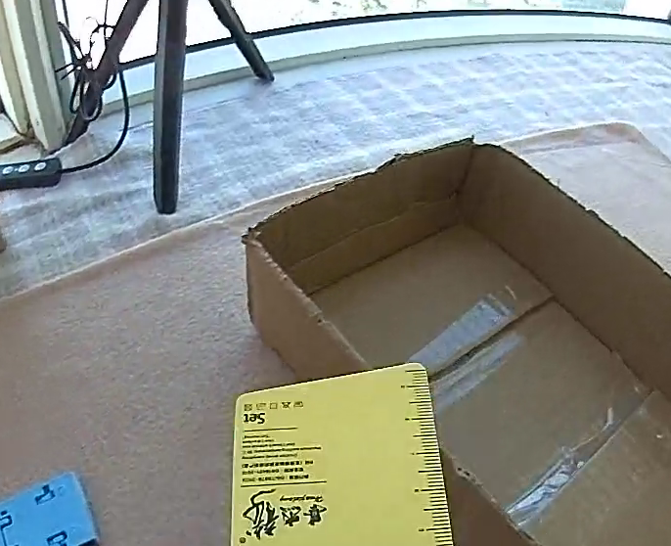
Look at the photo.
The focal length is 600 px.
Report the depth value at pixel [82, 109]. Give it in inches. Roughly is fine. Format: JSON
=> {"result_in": 17}
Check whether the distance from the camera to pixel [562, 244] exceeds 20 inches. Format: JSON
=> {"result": false}
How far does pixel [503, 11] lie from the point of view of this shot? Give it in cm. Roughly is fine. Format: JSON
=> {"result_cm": 67}
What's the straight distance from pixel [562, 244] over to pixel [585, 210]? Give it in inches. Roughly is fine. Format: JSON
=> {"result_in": 1}
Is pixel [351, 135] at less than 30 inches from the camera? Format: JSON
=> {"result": true}
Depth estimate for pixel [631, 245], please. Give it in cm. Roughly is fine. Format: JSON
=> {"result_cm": 30}
